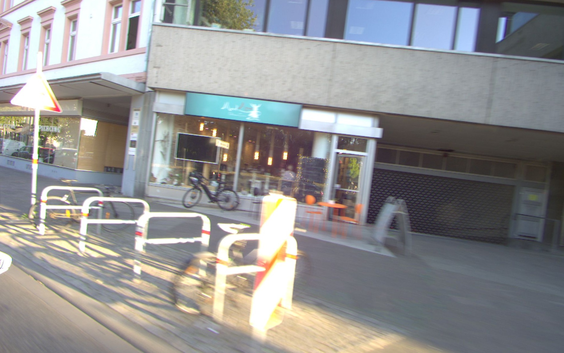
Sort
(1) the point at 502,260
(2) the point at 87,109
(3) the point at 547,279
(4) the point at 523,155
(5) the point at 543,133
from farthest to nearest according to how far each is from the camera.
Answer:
1. (2) the point at 87,109
2. (4) the point at 523,155
3. (5) the point at 543,133
4. (1) the point at 502,260
5. (3) the point at 547,279

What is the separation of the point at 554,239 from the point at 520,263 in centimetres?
680

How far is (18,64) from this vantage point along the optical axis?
16.3m

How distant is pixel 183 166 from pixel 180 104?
89.2 inches

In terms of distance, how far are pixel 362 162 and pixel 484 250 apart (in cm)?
448

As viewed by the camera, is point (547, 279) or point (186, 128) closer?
point (547, 279)

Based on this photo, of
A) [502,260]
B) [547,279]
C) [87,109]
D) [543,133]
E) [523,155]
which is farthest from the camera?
[87,109]

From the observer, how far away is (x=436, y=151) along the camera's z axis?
11.7 m

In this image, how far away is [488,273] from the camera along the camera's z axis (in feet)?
18.4

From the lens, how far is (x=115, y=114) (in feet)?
43.1

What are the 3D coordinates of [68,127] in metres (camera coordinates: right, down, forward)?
(-9.65, -2.46, 13.05)

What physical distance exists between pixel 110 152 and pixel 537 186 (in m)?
18.1

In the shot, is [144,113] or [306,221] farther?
[144,113]

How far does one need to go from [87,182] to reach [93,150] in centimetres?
137

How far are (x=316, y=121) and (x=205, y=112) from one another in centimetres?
356

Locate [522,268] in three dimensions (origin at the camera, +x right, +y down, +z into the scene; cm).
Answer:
(523, 177, 634)

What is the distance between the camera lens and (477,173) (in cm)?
1414

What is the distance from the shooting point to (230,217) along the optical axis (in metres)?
8.30

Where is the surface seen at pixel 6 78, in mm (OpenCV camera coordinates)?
(-16360, -6012, 17116)

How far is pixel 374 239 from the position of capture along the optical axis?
7.11 metres

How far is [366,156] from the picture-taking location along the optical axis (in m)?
9.26

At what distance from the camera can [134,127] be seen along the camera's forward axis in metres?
10.3

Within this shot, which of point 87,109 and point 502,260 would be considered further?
point 87,109
